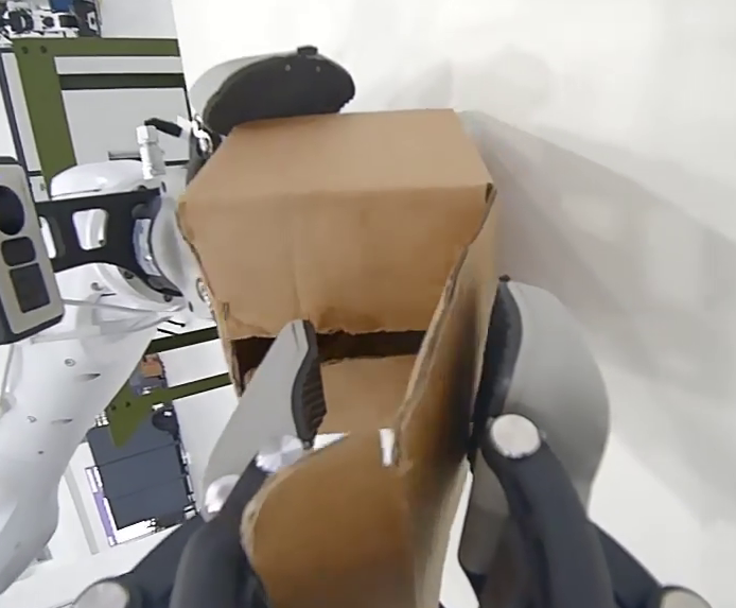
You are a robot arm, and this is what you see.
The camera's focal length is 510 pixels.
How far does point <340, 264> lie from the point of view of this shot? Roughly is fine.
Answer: The camera is 5 inches from point <340, 264>.
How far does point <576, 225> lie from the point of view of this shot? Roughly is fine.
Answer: The camera is 6 inches from point <576, 225>.
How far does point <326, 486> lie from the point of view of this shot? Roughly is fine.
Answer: The camera is 3 inches from point <326, 486>.
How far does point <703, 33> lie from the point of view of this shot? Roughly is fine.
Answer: The camera is 4 inches from point <703, 33>.
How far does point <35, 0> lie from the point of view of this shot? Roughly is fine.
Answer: The camera is 192 inches from point <35, 0>.
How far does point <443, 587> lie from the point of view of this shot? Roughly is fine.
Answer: The camera is 12 inches from point <443, 587>.
